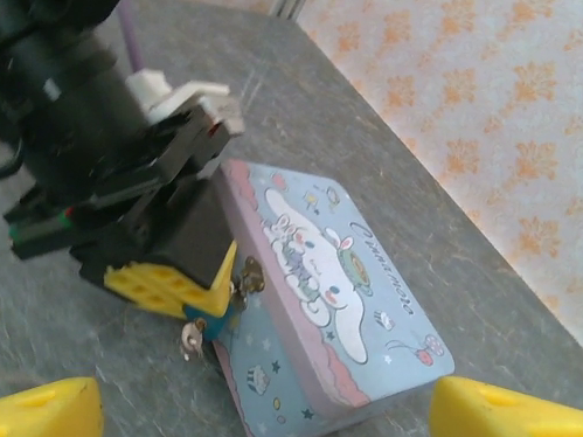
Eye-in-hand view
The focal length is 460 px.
fingertip-to-pale blue cartoon-printed tin box at (334, 339) distance: 16.6 cm
